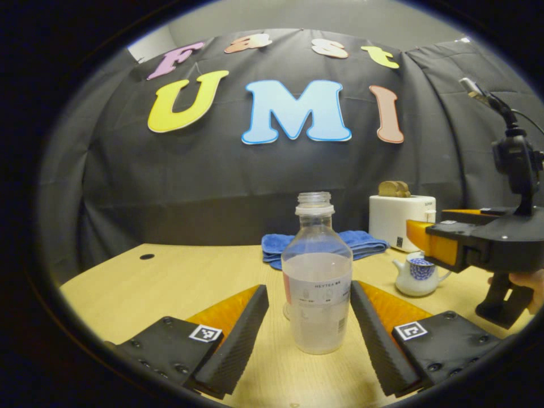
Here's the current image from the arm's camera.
the wooden table at <179, 277> z distance from camera - 37.9cm
camera-nearest of the teapot at <420, 275> and the point at <411, 185> - the teapot at <420, 275>
more distant of the point at <321, 105> / the point at <251, 300> - the point at <321, 105>
true distance the point at <273, 219> to the point at <251, 300> - 45.8cm
estimated depth of the point at <221, 286> - 34.8cm
the wooden table at <179, 277> ↔ the point at <321, 105> distance - 73.7cm
the point at <273, 219> depth (from camera) - 57.7cm
